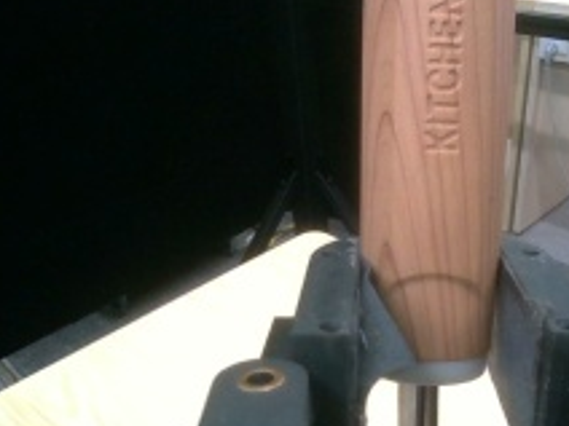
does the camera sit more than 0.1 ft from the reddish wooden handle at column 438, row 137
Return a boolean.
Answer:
True
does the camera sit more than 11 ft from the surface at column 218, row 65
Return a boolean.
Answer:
False
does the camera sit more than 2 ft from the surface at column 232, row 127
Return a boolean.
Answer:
True
